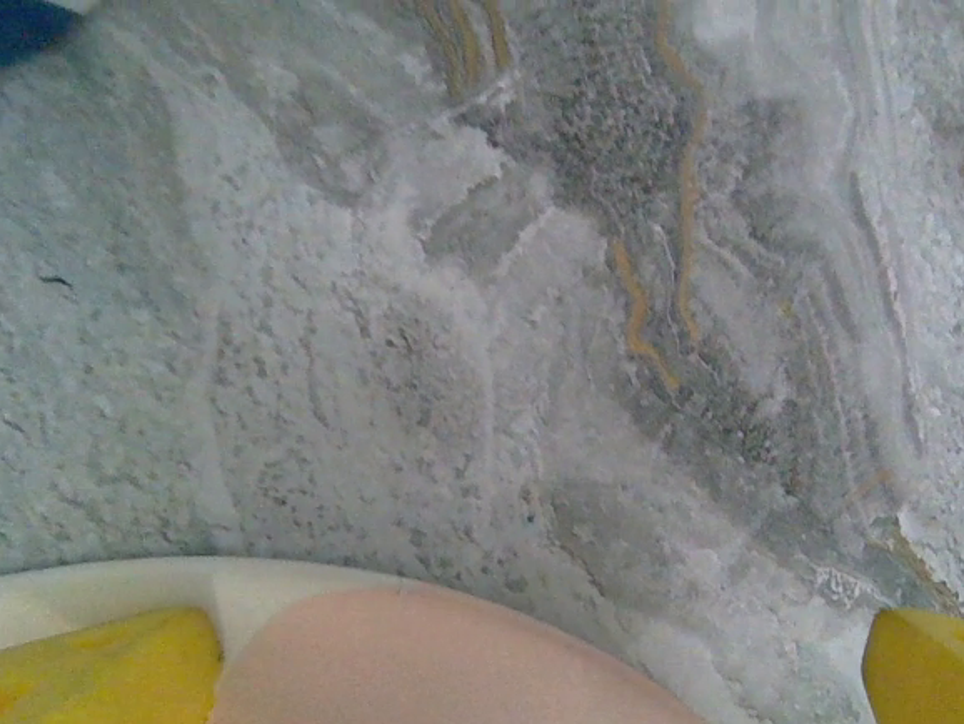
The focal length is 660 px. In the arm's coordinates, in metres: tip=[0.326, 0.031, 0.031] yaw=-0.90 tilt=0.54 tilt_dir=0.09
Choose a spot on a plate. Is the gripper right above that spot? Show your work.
Plate: at (37, 604)
Where the gripper would land: (509, 616)
Error right in the picture ≈ -0.067 m
Error up in the picture ≈ 0.007 m
Picture right, in the arm's axes = (cos(yaw), sin(yaw)) = (cos(-0.90), sin(-0.90)) = (0.622, -0.783)
Picture up, in the arm's axes = (-sin(yaw), cos(yaw)) = (0.783, 0.622)
Move = error right × picture right + error up × picture up = -0.067 × (0.622, -0.783) + 0.007 × (0.783, 0.622) = (-0.036, 0.057) m
Goal = tip + move = (0.326, 0.031) + (-0.036, 0.057) = (0.290, 0.088) m
Length of the move = √((-0.036)² + 0.057²) = 0.067 m
Lined up (within 0.02 m)? 0.067 ≥ 0.02, so no
